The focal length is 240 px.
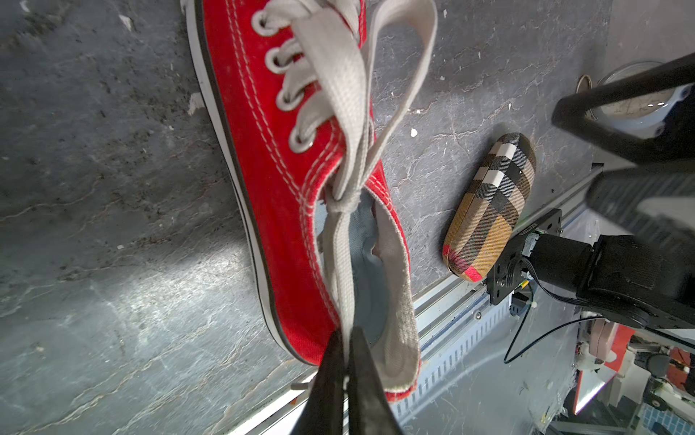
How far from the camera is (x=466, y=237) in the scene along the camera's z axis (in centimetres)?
23.3

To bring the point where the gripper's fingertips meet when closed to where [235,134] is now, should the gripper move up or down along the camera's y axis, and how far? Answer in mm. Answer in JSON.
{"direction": "up", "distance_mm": 80}

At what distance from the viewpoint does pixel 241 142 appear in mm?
101

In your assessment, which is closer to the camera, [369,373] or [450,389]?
[369,373]

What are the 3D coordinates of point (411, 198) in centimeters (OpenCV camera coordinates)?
(5.9, -0.8, 22.3)

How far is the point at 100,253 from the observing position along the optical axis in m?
0.117

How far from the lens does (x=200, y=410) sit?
0.508 feet

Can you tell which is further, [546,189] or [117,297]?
[546,189]

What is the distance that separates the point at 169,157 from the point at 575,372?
1029mm

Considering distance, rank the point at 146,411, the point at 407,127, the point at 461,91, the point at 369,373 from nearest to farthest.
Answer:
1. the point at 369,373
2. the point at 146,411
3. the point at 407,127
4. the point at 461,91

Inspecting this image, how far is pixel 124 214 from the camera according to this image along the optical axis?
0.390 ft

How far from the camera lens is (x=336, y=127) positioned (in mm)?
77

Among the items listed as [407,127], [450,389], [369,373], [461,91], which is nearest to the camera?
[369,373]

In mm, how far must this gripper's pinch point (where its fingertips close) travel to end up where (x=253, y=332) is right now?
99

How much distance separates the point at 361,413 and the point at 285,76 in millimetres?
99

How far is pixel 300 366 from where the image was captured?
190 mm

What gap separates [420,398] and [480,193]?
230 mm

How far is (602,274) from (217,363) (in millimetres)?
388

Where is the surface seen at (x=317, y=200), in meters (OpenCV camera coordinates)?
(-0.010, -0.002, 0.081)

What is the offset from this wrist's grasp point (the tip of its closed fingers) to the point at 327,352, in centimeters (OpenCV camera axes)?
(-0.6, -0.6, -1.6)

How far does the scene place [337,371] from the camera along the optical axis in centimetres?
7.5

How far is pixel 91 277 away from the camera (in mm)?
116

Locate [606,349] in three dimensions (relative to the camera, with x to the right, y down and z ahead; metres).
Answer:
(0.612, 0.313, 0.573)

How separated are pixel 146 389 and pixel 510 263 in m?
0.383

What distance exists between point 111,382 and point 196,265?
2.68 inches

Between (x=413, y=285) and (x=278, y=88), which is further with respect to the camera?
(x=413, y=285)

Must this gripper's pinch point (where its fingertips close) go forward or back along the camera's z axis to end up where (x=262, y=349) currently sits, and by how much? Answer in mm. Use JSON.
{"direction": "forward", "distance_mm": 75}
